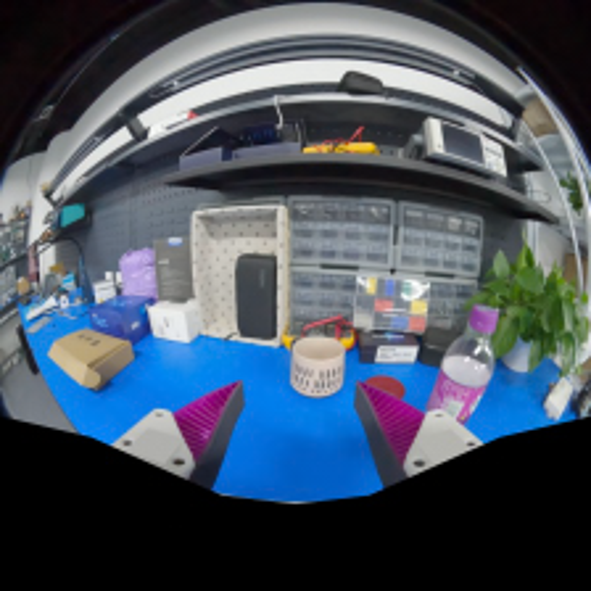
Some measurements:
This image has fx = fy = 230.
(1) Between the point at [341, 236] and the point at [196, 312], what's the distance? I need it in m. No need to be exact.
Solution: 0.45 m
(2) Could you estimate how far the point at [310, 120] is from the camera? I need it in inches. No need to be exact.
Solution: 22 in
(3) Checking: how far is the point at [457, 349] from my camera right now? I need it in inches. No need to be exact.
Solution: 7 in
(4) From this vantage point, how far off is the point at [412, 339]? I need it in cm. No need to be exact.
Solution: 50 cm
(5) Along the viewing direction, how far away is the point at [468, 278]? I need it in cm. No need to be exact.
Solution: 52 cm
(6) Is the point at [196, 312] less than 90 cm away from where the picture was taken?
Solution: yep
